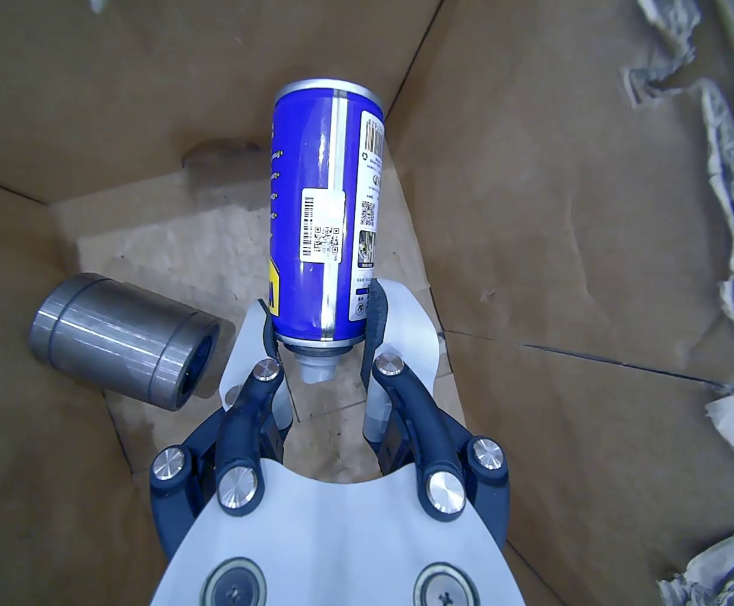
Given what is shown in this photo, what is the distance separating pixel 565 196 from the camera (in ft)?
0.312

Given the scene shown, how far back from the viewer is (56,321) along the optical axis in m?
0.121

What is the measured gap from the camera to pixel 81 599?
4.12 inches

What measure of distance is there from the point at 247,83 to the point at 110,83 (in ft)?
0.169

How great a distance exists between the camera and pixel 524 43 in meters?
0.085

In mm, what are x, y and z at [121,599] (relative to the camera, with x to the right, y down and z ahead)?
(-125, 153, 126)

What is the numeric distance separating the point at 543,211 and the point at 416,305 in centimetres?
5.8

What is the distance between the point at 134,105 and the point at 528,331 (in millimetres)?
195

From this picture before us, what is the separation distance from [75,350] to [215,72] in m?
0.140

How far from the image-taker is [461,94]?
117mm

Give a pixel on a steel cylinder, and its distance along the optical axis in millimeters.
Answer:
[119, 340], 123 millimeters

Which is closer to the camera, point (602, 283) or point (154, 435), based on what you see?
point (602, 283)

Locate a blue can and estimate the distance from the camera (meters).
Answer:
(320, 227), 0.100 meters

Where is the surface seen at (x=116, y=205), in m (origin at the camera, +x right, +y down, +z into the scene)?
(-0.153, -0.059, 0.159)

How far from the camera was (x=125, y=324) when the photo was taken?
0.125 metres

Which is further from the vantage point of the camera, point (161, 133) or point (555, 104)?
point (161, 133)

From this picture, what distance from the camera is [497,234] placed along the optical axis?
0.131 metres

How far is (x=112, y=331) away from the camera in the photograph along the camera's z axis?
12.3 centimetres
